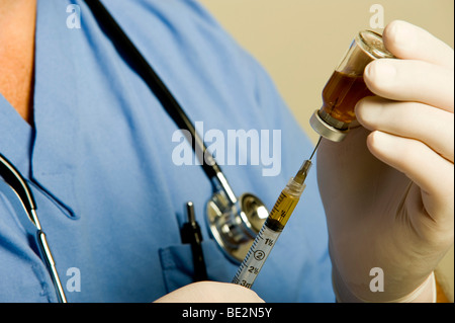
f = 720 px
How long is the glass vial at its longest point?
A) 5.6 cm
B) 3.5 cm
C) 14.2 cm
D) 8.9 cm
A) 5.6 cm
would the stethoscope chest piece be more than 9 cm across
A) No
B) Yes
A) No
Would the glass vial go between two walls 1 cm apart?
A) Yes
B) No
B) No
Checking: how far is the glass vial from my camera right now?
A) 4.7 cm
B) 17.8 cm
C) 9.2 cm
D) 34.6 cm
D) 34.6 cm
